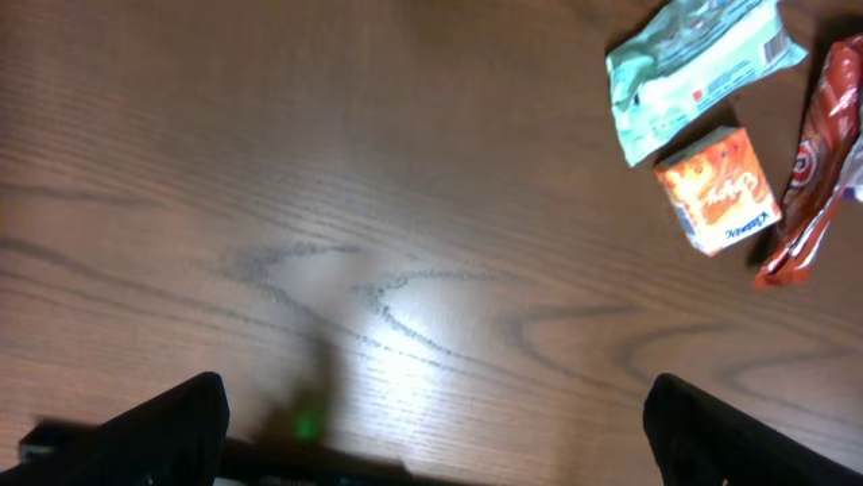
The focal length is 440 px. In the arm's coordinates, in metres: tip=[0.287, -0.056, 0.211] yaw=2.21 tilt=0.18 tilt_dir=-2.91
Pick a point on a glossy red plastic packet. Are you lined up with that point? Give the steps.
Glossy red plastic packet: pixel (825, 164)
Where the gripper would land: (410, 201)
Gap right in the image ≈ 0.276 m
Gap up in the image ≈ 0.033 m
Image right, in the arm's axes = (cos(yaw), sin(yaw)) = (cos(2.21), sin(2.21)) = (-0.597, 0.803)
Image up, in the arm's axes = (-sin(yaw), cos(yaw)) = (-0.803, -0.597)
Move = gap right × image right + gap up × image up = 0.276 × (-0.597, 0.803) + 0.033 × (-0.803, -0.597) = (-0.191, 0.202) m
New position = tip + move = (0.287, -0.056) + (-0.191, 0.202) = (0.096, 0.146) m
Distance to move = √((-0.191)² + 0.202²) = 0.278 m
Lined up (within 0.02 m)? 0.278 ≥ 0.02, so no
